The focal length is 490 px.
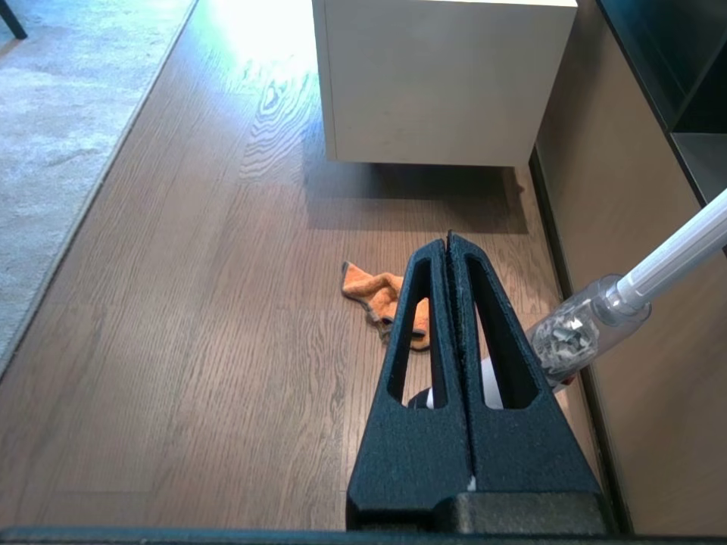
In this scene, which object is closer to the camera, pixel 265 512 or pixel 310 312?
pixel 265 512

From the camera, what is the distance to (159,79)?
125.7 cm

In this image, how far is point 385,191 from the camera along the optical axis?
1.015 metres

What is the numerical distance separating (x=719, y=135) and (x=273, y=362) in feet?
2.223

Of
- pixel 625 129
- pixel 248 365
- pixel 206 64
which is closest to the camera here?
pixel 625 129

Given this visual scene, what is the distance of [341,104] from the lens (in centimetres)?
80.9

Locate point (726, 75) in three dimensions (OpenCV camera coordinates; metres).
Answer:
(0.371, -0.202, 0.462)

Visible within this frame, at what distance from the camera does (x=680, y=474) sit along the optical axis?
486 millimetres

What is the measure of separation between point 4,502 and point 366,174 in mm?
791

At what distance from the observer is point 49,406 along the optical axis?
0.757 m

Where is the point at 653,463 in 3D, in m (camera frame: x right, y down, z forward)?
(0.340, 0.225, 0.539)

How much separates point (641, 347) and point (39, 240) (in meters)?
1.012

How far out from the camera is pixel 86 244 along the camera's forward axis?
94.2 cm

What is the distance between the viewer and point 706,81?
0.468 meters

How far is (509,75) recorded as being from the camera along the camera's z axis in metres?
0.749

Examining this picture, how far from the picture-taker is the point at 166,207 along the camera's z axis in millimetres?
994

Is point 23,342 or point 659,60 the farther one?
point 23,342

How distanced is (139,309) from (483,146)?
658 mm

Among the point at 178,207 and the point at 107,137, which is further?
the point at 107,137

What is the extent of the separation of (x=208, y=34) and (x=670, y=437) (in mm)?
1437

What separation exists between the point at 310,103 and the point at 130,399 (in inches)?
30.75

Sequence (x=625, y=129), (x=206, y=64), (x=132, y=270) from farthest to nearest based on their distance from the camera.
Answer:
(x=206, y=64) > (x=132, y=270) > (x=625, y=129)

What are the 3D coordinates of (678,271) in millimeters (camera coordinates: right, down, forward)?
(270, -1, 393)
